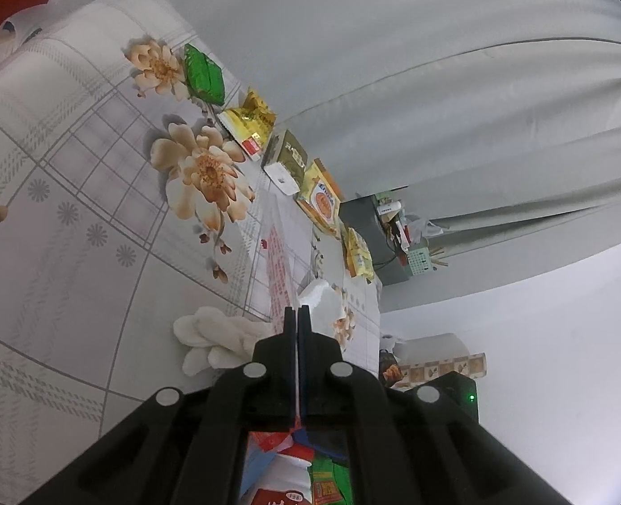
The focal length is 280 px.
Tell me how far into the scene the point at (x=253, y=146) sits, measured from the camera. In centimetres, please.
Approx. 28.3 centimetres.
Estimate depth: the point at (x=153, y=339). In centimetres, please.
Approx. 15.0 centimetres.
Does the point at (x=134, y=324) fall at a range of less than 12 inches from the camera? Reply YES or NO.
YES.
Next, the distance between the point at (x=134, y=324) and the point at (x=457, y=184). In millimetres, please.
Approx. 1393 millimetres.
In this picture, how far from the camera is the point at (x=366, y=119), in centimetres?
Approx. 85.6 centimetres.
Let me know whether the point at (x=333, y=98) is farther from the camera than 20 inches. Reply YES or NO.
YES.
